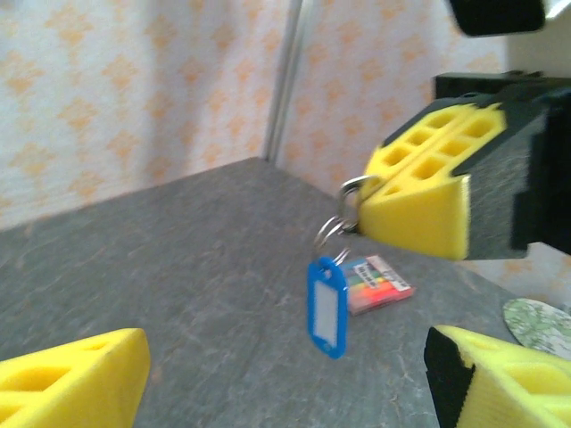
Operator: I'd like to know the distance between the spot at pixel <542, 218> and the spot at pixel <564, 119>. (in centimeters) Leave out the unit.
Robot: 4.0
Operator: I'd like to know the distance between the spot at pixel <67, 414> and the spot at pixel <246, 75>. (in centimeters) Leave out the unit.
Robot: 79.7
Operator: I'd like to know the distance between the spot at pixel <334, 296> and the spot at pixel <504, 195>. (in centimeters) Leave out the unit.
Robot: 7.3
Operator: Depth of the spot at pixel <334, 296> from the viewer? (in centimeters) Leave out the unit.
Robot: 14.4
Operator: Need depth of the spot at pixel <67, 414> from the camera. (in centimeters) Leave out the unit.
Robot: 6.3
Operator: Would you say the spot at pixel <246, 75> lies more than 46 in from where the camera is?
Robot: nope
